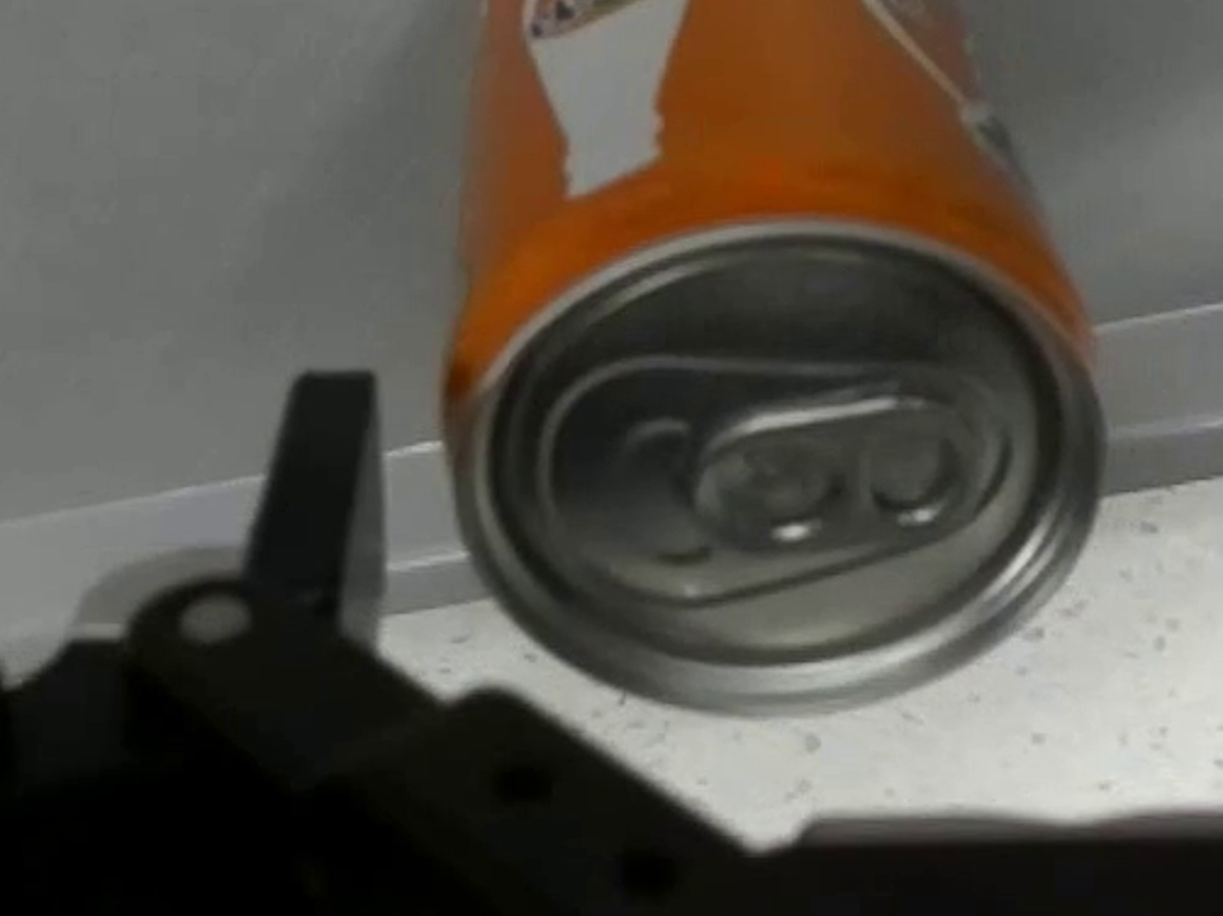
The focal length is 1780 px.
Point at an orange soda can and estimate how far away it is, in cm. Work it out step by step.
Location: (768, 59)
Edges: (463, 289), (1029, 189)
Size in the image = sqrt((1029 - 463)^2 + (289 - 189)^2) = 575 px
Physical size ≈ 4.8 cm
Distance from the camera = focal length * physical size / size in the image = 1780 * 4.8 / 575 = 14.9 cm
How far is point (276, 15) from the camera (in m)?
0.240
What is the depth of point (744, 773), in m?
0.326
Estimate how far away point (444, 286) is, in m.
0.264
